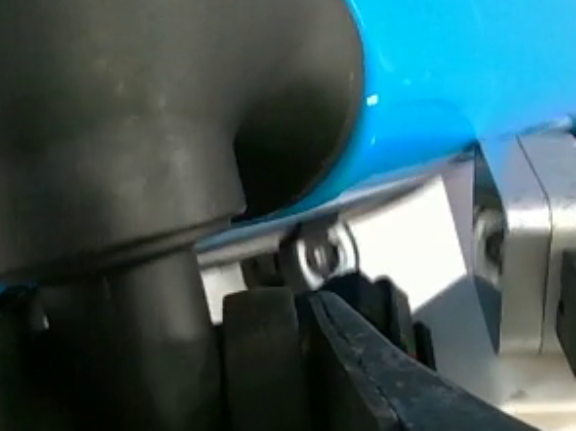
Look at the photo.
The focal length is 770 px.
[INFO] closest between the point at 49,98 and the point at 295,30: the point at 49,98
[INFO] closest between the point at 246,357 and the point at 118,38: the point at 118,38
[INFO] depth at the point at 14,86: 3.9 inches
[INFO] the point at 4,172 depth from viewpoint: 4.1 inches
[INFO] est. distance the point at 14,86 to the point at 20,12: 0.4 inches
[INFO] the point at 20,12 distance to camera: 3.8 inches
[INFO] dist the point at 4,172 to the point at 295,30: 2.0 inches
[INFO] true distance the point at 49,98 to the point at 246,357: 2.0 inches
